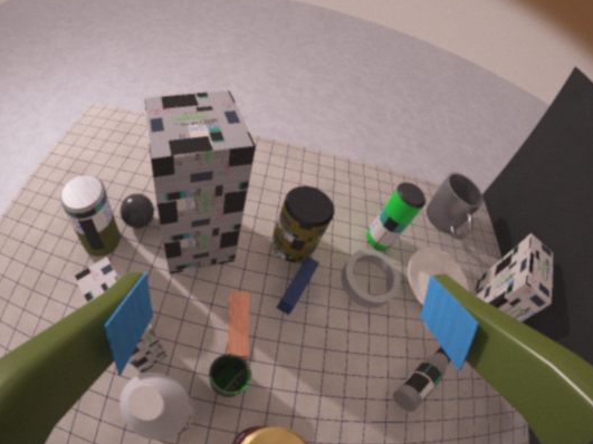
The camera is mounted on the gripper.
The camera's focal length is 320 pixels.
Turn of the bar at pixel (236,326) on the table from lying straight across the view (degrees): 86
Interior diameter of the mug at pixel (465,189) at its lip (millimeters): 85
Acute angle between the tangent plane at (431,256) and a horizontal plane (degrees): 30
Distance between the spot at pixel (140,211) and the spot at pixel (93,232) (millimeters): 84
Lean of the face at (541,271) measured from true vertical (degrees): 90
